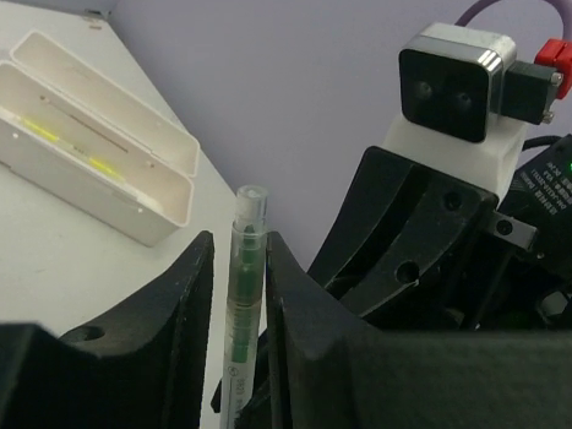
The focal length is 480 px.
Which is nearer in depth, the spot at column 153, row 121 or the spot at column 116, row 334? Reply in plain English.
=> Pretty sure it's the spot at column 116, row 334.
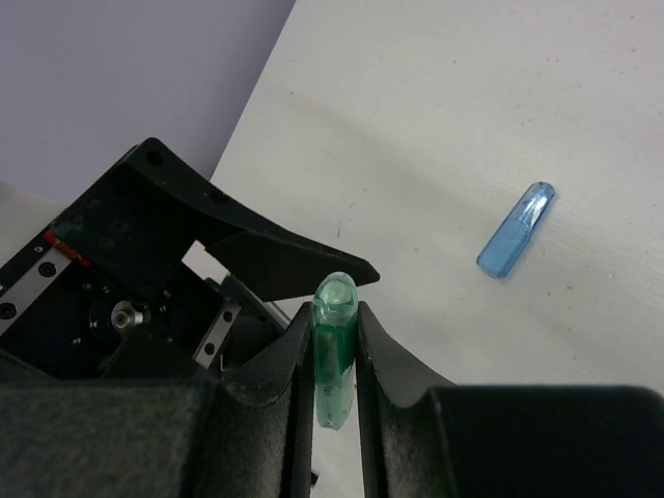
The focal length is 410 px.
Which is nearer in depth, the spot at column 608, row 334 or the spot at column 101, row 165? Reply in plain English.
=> Pretty sure it's the spot at column 608, row 334.
